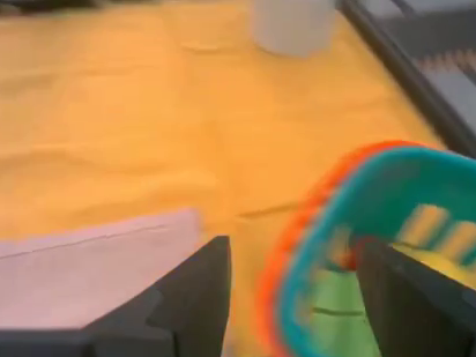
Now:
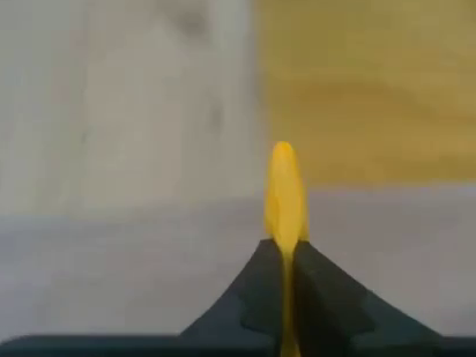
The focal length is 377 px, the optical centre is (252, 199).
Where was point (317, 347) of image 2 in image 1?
on the gripper
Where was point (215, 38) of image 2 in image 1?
out of view
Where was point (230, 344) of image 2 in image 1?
on the gripper
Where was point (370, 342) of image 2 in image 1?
on the gripper
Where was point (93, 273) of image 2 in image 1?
out of view
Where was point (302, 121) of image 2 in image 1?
out of view
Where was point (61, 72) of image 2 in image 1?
out of view
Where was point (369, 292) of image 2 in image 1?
on the gripper
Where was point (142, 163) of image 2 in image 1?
out of view
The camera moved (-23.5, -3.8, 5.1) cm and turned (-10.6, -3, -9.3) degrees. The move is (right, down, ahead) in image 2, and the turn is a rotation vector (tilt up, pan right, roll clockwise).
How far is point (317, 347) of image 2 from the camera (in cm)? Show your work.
Same point in image 1: it moves with the camera, so can't triangulate
Depth by eye ~ 7.3 cm
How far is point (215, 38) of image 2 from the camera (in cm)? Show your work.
Same point in image 1: out of view, so can't triangulate
Depth by eye ~ 28.3 cm
